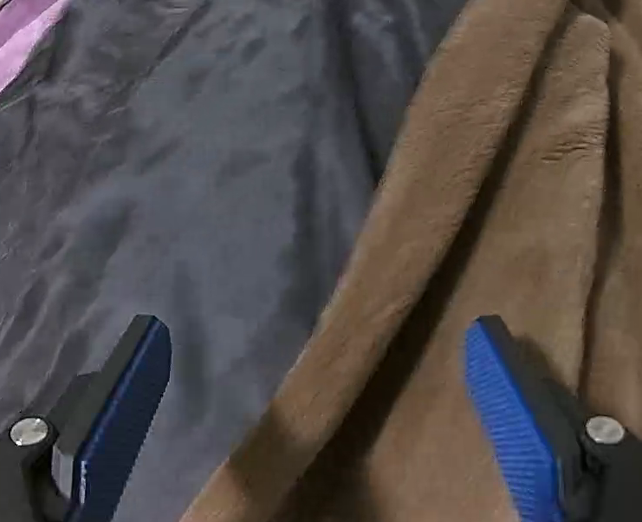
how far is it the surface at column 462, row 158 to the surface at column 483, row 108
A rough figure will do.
Around 0.02m.
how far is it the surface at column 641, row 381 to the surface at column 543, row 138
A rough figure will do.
Around 0.08m.
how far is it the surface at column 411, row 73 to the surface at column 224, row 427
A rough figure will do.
Around 0.17m.
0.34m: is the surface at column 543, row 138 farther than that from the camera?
no
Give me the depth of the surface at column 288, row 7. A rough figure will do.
Approximately 0.26m.
